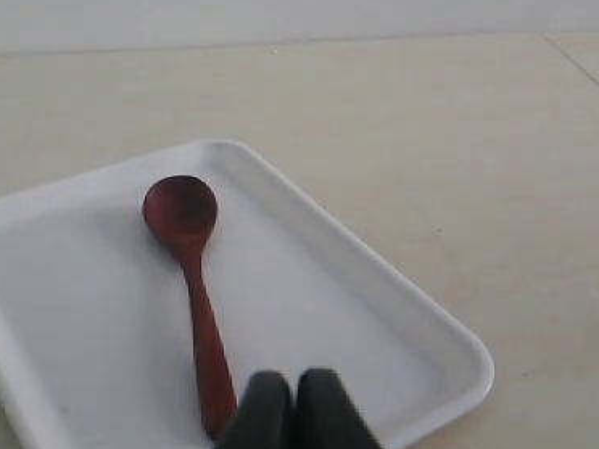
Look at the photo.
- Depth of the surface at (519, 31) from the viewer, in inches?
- Maybe 27.4 in.
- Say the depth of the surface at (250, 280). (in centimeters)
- The depth is 41.5 cm.
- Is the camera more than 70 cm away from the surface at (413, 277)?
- no
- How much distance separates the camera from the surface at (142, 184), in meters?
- I'd estimate 0.487 m.
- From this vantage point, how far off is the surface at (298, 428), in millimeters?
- Estimated at 97 mm.
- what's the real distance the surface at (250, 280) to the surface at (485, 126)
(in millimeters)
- Straight line: 235 mm.
